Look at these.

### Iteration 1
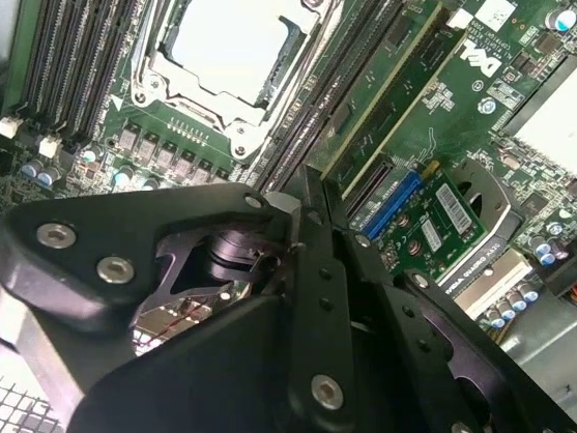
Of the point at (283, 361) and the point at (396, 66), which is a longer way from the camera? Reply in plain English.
Of the point at (283, 361) and the point at (396, 66), the more remote from the camera is the point at (396, 66).
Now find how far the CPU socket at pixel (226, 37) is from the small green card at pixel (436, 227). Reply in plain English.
The real-world distance between the small green card at pixel (436, 227) and the CPU socket at pixel (226, 37) is approximately 126 mm.
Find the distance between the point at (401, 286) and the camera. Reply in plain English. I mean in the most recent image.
The picture puts the point at (401, 286) at a depth of 122 mm.

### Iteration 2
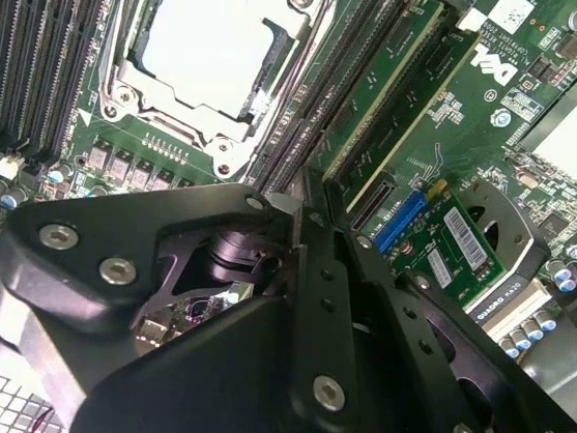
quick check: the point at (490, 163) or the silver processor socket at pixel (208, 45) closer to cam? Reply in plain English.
Between the silver processor socket at pixel (208, 45) and the point at (490, 163), the nearer to the camera turns out to be the silver processor socket at pixel (208, 45).
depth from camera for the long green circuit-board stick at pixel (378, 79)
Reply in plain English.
The z-distance from the camera to the long green circuit-board stick at pixel (378, 79) is 160 mm.
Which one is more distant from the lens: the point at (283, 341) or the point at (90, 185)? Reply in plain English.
Between the point at (283, 341) and the point at (90, 185), the greater distance from the camera belongs to the point at (90, 185).
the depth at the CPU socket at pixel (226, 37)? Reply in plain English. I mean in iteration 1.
The picture puts the CPU socket at pixel (226, 37) at a depth of 180 mm.
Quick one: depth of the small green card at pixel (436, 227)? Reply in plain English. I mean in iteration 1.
The small green card at pixel (436, 227) appears at a camera distance of 182 mm.
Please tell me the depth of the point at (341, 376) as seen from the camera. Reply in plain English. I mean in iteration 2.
The distance from the camera to the point at (341, 376) comes out to 70 mm.
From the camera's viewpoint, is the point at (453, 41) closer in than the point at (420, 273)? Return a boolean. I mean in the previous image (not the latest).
false
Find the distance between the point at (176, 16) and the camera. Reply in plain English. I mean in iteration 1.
The point at (176, 16) has a depth from the camera of 178 mm.
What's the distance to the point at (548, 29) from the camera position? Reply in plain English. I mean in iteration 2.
The depth of the point at (548, 29) is 157 mm.
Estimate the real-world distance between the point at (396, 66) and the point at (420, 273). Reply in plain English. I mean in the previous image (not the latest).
Measured point to point, the point at (396, 66) and the point at (420, 273) are 102 mm apart.
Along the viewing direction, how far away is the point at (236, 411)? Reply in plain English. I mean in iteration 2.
The camera sees the point at (236, 411) at a depth of 63 mm.
